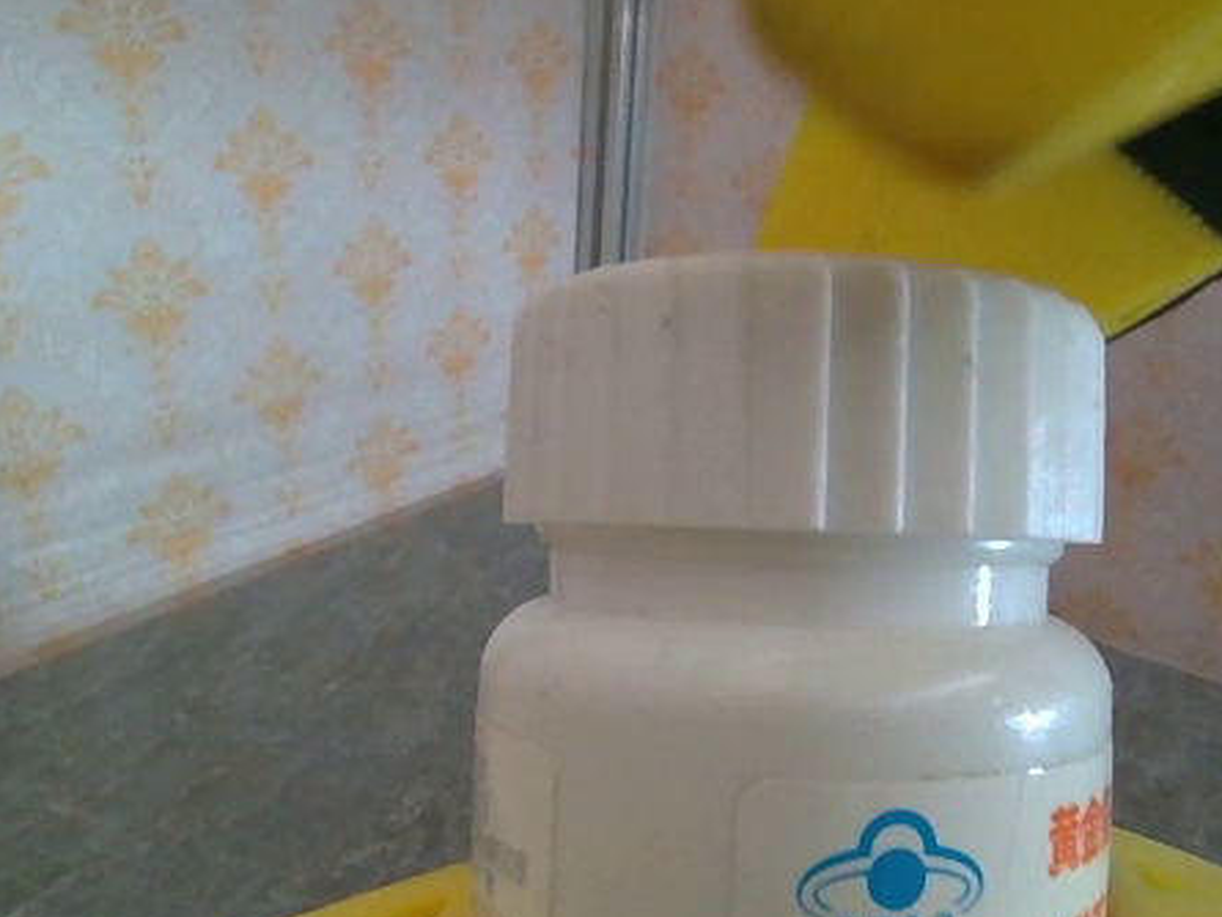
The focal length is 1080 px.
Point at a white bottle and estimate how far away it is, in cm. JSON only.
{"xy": [794, 748], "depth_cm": 5.6}
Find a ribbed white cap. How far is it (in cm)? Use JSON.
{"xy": [860, 396], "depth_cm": 5.7}
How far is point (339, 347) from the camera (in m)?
0.650
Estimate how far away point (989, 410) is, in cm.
6.0
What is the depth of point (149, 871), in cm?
39.7
